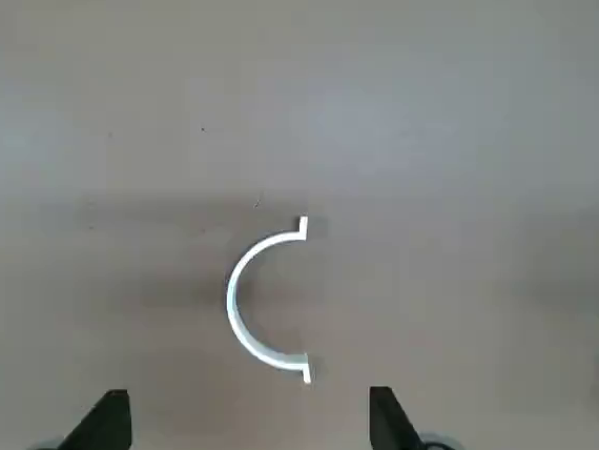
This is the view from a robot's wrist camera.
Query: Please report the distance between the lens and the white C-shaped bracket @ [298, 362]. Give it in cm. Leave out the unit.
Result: 48.0
